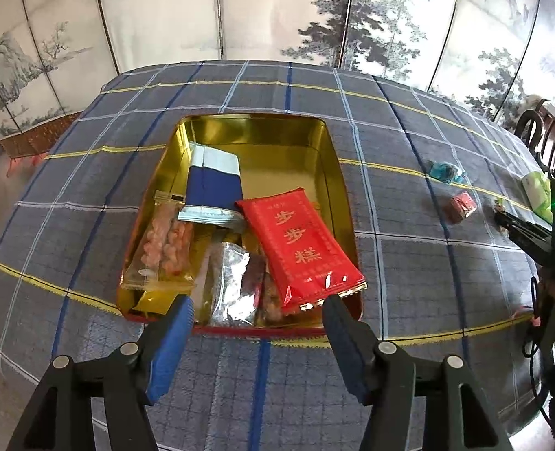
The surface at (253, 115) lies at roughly 278 mm from the camera.
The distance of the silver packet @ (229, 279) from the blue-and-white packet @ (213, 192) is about 86 mm.
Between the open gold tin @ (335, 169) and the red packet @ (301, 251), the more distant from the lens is the open gold tin.
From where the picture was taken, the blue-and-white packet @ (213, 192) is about 216 mm away.
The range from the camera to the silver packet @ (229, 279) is 167 mm.
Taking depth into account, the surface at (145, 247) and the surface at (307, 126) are 224 mm apart.
